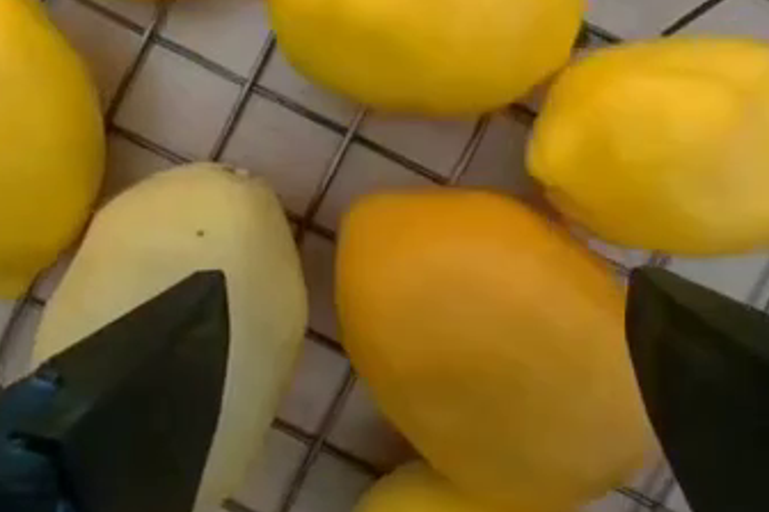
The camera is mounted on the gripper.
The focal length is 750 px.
Q1. Based on this wrist cam shot, is the yellow lemon at (x=687, y=129) left of where the TCP is now? (yes/no)
A1. No

Q2. Along the approach direction, how far is the yellow lemon at (x=687, y=129) past the fingertips, in m? Leave out the unit.
A2. 0.037

